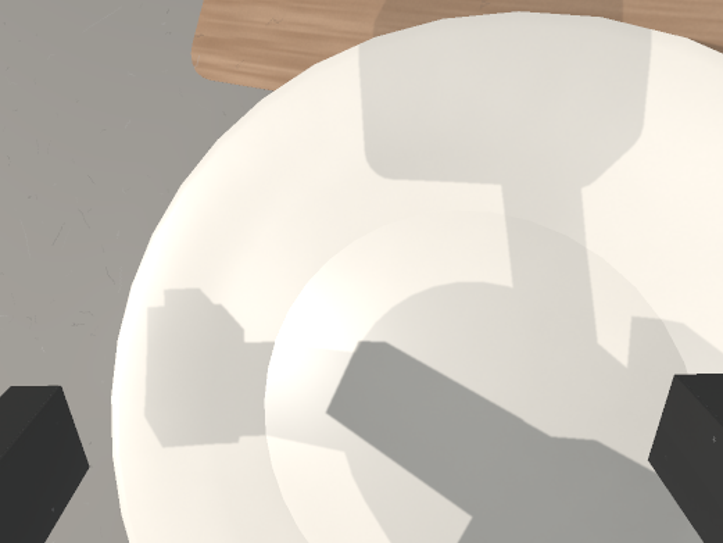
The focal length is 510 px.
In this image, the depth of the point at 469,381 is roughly 129 mm.
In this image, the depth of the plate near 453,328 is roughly 131 mm.
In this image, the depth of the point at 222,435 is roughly 147 mm.
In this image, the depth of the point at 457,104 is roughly 124 mm.
